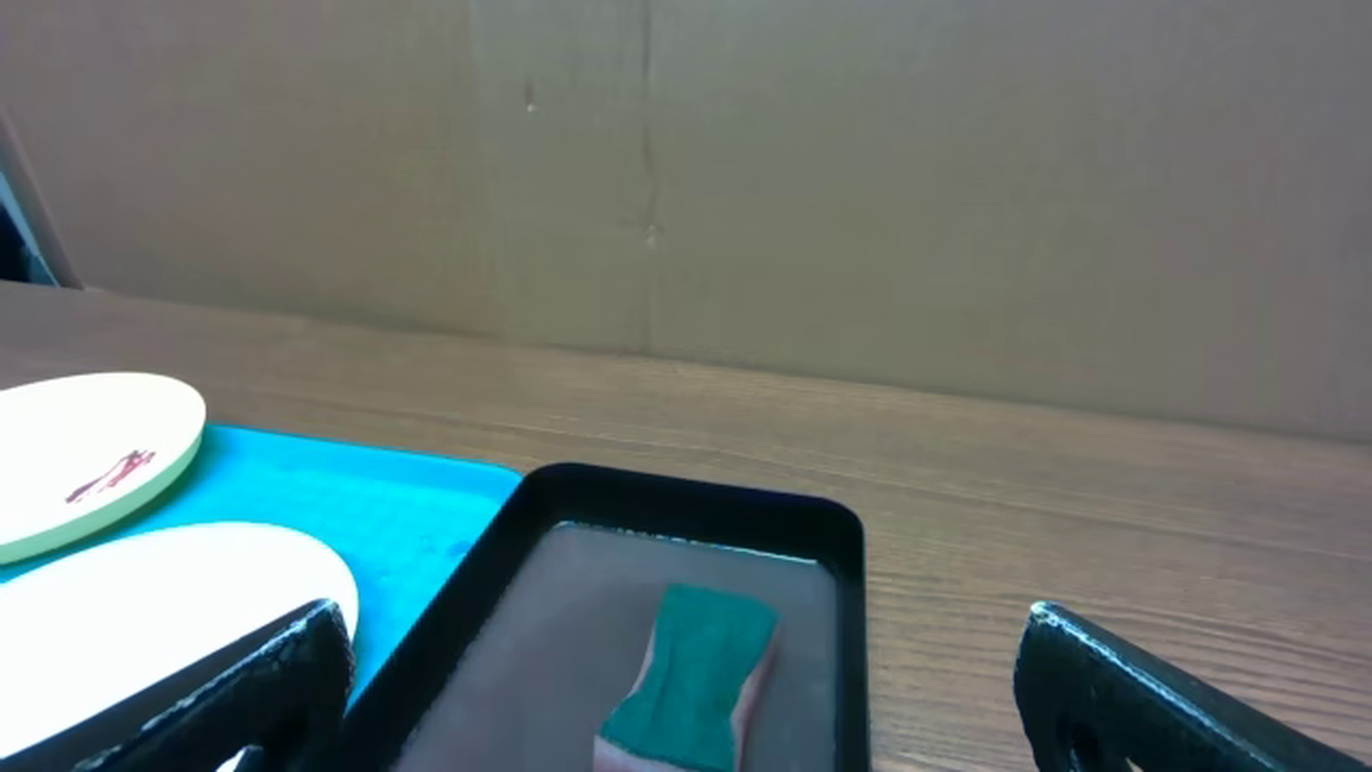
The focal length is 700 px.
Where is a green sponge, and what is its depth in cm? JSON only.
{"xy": [674, 725], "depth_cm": 25.9}
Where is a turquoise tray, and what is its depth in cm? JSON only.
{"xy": [397, 507], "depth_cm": 42.6}
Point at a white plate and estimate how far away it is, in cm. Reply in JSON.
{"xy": [101, 429], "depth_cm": 46.7}
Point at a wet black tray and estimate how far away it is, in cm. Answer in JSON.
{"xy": [603, 502], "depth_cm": 40.6}
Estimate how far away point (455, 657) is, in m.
0.315
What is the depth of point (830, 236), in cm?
56.1
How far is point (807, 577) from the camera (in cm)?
37.7
